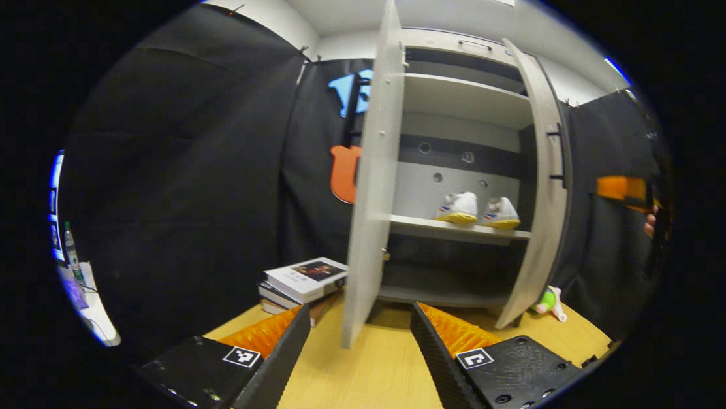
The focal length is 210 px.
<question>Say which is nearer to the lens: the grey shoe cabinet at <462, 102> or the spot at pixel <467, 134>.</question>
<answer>The grey shoe cabinet at <462, 102>, by the look of it.</answer>
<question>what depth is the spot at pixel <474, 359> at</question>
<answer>5.6 centimeters.</answer>
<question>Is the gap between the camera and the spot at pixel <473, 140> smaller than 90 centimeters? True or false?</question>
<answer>true</answer>
